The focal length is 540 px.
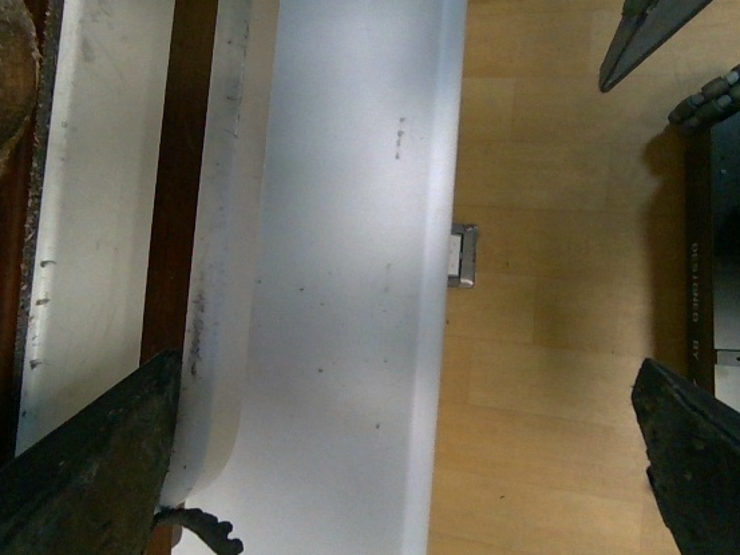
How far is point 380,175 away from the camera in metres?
0.254

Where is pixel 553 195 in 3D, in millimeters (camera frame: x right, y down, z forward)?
(317, -141, 929)

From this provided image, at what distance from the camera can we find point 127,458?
0.078 meters

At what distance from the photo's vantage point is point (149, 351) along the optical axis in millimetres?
110

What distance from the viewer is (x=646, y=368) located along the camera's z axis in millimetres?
96

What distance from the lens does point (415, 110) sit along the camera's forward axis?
0.251 meters

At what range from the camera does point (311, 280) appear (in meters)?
0.260

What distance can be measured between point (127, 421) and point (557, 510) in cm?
96.6

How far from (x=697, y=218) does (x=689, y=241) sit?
0.137ft

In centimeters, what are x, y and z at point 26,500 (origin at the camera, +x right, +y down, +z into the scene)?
(-4.0, 2.6, 6.1)

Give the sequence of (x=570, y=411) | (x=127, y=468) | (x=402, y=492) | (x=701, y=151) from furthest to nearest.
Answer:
(x=570, y=411), (x=701, y=151), (x=402, y=492), (x=127, y=468)

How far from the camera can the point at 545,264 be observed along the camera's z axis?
92.7 centimetres

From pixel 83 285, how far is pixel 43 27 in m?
0.045

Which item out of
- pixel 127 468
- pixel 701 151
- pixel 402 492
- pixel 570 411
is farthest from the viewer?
pixel 570 411

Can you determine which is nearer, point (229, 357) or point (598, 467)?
point (229, 357)

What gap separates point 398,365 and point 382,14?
0.169 metres

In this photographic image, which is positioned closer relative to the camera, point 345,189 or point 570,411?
point 345,189

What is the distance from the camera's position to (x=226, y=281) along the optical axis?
97mm

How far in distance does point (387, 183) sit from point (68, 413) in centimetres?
18.4

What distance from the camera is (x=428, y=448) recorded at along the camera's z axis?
0.247 meters

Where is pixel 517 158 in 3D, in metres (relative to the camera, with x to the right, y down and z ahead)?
(0.259, -0.210, 0.944)
